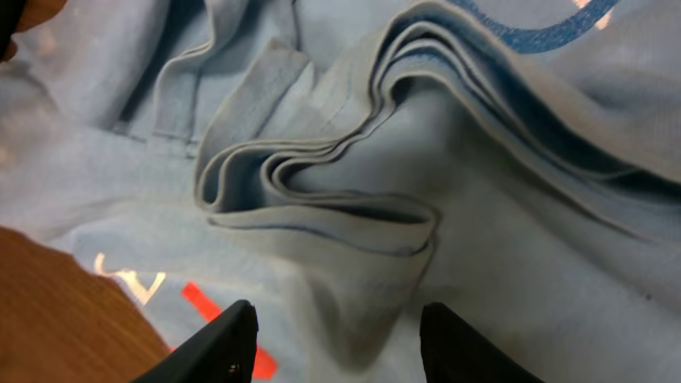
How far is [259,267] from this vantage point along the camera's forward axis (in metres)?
0.14

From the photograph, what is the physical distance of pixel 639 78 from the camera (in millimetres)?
103

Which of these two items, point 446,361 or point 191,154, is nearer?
point 446,361

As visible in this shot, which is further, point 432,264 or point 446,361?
point 432,264

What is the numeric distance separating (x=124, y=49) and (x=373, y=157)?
0.09 meters

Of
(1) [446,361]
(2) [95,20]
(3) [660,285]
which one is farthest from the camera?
(2) [95,20]

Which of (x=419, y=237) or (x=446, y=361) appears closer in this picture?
(x=446, y=361)

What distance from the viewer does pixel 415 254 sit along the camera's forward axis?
0.374 feet

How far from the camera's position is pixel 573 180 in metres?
0.10

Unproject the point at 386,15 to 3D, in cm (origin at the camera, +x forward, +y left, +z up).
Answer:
(12.8, -1.7, 6.4)

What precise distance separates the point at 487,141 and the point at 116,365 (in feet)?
0.68

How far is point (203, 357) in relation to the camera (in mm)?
62

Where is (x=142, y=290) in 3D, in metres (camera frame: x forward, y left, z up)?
(0.166, 0.095, -0.047)

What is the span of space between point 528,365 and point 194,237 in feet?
0.42

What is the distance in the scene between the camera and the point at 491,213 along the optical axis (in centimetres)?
11.0

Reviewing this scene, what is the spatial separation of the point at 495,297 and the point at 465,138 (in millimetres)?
51

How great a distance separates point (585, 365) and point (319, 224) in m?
0.09

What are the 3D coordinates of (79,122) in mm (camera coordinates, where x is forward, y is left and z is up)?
(124, 93, 25)

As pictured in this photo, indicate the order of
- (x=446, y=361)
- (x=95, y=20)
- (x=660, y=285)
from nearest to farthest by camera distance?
(x=446, y=361) < (x=660, y=285) < (x=95, y=20)

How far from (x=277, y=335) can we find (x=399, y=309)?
55 mm

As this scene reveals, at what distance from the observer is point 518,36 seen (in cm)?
11.3

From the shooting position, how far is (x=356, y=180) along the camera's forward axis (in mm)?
117

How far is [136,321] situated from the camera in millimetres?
177
